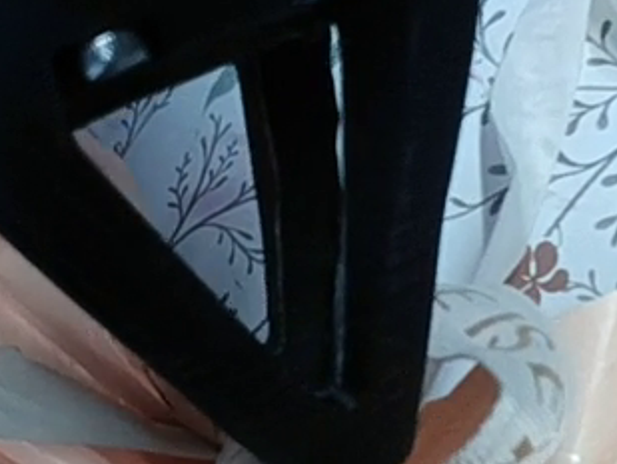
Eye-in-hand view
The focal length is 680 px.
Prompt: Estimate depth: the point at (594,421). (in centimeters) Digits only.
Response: 9.9

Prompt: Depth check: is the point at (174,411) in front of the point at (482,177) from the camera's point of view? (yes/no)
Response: Yes.

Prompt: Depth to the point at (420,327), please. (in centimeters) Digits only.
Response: 8.7

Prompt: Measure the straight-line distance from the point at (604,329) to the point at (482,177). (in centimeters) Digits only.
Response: 8.7

